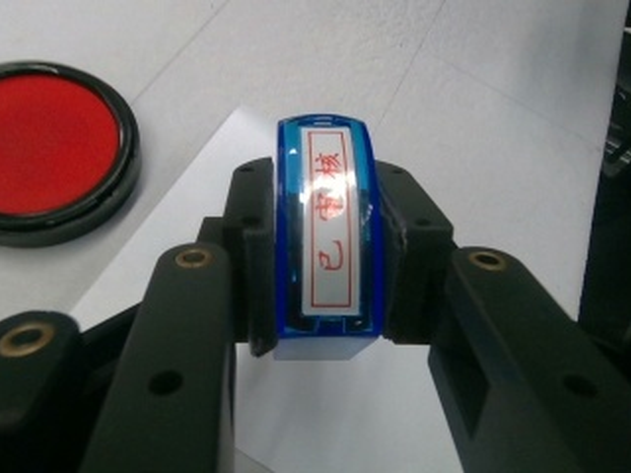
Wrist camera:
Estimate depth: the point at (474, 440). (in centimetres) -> 7 centimetres
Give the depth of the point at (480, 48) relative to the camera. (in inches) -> 9 inches
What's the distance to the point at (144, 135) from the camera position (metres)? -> 0.16 metres
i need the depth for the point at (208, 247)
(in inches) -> 3 inches
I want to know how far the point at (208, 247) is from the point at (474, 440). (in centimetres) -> 6 centimetres
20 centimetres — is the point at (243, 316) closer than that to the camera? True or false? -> True
